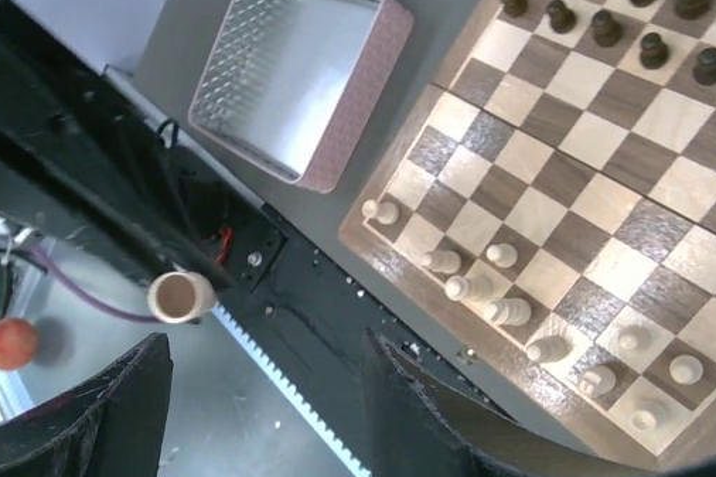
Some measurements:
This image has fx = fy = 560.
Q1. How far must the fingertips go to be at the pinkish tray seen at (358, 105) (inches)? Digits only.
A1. 14.2

